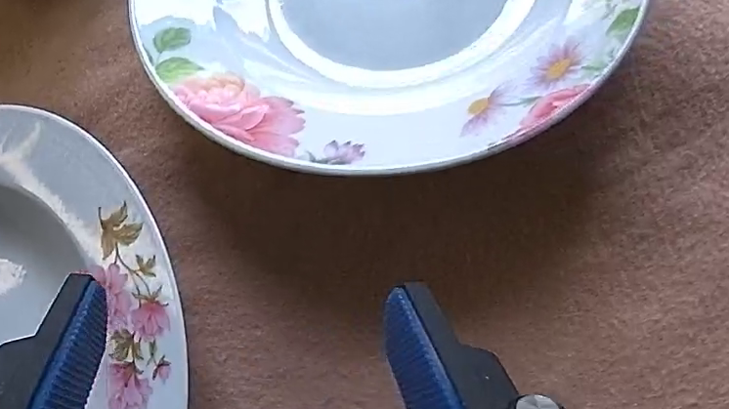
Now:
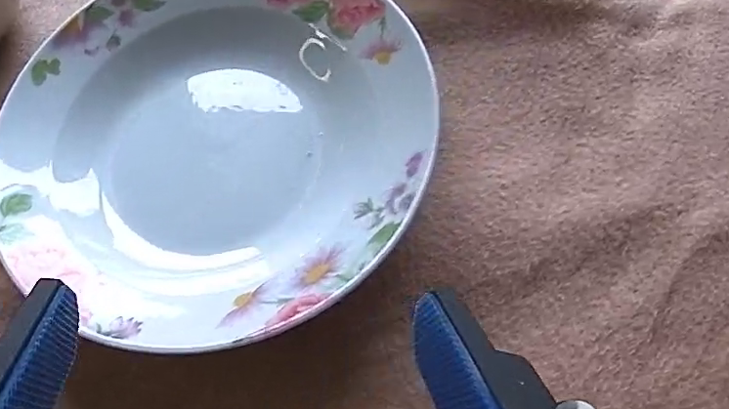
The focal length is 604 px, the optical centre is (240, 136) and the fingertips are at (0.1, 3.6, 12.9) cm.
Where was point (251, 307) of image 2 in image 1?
[492, 113]
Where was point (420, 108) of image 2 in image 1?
out of view
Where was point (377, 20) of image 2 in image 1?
out of view
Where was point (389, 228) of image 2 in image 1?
[627, 15]
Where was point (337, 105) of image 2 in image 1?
out of view
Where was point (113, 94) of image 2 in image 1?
out of view
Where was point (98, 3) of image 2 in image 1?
out of view
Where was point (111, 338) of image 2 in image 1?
[331, 165]
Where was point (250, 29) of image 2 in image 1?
out of view
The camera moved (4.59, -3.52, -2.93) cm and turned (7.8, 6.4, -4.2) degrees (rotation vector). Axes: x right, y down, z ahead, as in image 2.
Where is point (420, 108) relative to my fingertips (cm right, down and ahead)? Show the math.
Same point in image 1: out of view, so can't triangulate
Depth by eye ≈ 20.3 cm
Right of the camera ≈ 6.2 cm
Down from the camera ≈ -1.0 cm
Offset = (right, down, depth) − fingertips = (6.2, -1.0, 20.3) − (0.1, 3.6, 12.9) = (6.1, -4.6, 7.4) cm
Is that point where the fingertips would close? no
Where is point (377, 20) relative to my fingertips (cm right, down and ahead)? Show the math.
Same point in image 1: out of view, so can't triangulate
Depth by eye ≈ 23.0 cm
Right of the camera ≈ 5.4 cm
Down from the camera ≈ -4.5 cm
Offset = (right, down, depth) − fingertips = (5.4, -4.5, 23.0) − (0.1, 3.6, 12.9) = (5.3, -8.1, 10.1) cm
Is that point where the fingertips would close? no
